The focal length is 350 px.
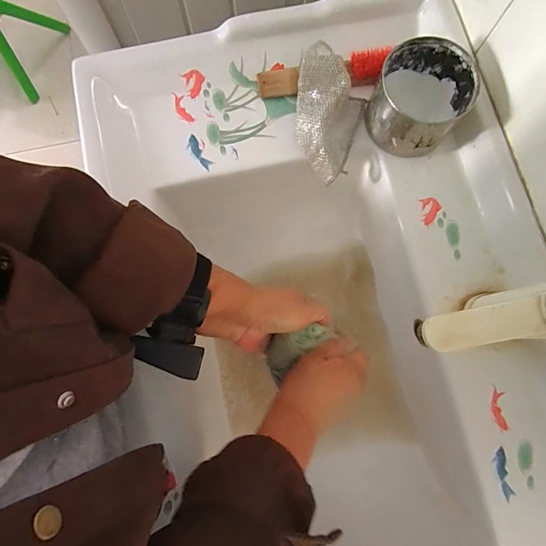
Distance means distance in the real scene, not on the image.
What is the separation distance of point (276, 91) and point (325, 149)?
0.345 feet

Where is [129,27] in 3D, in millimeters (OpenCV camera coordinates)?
(-222, -380, 543)

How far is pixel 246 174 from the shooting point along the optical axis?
0.43 metres

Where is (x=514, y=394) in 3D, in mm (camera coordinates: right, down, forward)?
(256, 128, 371)

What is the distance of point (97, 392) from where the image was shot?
0.23 metres

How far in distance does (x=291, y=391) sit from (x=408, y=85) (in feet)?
1.26

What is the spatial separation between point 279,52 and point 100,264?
1.172 feet

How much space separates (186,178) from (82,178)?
17.5 cm

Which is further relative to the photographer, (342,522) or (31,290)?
(342,522)

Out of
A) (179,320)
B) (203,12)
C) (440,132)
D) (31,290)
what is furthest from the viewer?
(203,12)

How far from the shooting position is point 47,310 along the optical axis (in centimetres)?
20.0

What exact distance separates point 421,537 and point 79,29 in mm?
827

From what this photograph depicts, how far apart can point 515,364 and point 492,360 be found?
22 millimetres

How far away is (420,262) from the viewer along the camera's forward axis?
0.42m

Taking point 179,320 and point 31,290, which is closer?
point 31,290

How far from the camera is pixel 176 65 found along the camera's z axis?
43.9 cm

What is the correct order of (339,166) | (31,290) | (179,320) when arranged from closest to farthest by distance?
(31,290) → (179,320) → (339,166)

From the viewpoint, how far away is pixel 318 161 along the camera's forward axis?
0.42m

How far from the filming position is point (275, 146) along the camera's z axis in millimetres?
430

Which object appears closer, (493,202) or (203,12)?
(493,202)

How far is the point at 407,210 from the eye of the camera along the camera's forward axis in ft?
1.38

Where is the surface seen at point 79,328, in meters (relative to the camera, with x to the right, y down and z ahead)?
(-0.121, 0.035, 0.219)

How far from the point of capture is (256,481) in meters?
0.27
